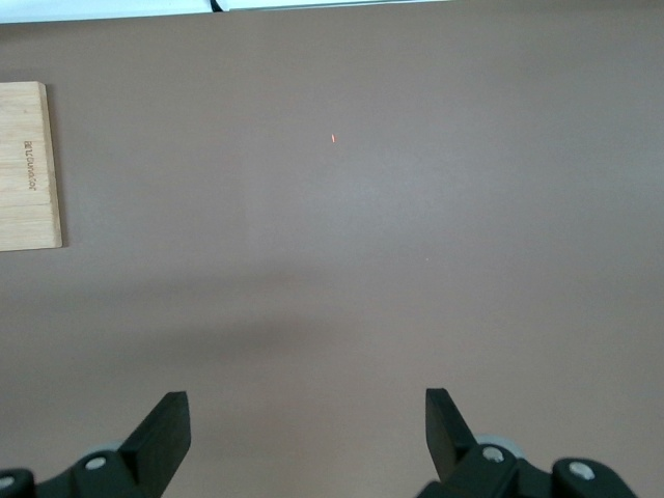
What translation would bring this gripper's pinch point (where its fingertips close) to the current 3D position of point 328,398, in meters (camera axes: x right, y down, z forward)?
(0.001, 0.171, 0.460)

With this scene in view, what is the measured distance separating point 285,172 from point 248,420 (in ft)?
1.268

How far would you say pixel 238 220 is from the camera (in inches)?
23.75

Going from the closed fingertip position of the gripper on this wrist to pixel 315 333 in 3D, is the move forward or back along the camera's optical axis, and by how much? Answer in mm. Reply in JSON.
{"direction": "forward", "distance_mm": 453}

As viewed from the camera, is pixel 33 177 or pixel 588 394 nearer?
pixel 33 177

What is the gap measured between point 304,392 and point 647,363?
1.805ft

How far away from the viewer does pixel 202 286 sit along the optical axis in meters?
0.608

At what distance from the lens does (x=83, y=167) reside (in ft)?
1.939

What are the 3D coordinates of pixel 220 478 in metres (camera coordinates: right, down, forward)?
(-0.179, 0.359, 0.625)

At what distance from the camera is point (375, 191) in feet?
1.992

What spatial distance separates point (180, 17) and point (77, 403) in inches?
23.72

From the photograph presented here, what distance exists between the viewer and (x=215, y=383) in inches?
24.28

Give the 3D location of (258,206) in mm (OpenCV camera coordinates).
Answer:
(-114, -66, 603)

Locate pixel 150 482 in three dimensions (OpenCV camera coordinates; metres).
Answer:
(-0.055, 0.070, 0.119)

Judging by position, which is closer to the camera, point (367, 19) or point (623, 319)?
point (367, 19)

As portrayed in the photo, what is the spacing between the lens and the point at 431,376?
2.057ft

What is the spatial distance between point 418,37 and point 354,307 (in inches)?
16.41

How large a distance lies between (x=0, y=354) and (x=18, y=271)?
130mm

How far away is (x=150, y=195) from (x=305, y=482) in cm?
50.6

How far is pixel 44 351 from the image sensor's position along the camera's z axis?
0.605 meters

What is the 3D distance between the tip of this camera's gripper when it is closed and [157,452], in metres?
0.060

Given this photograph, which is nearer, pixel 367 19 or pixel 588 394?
pixel 367 19

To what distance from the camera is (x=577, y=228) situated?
2.034 feet

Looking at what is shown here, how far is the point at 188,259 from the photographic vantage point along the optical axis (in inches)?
23.80

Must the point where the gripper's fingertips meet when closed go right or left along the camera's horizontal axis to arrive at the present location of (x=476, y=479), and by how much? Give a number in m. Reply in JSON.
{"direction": "right", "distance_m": 0.044}
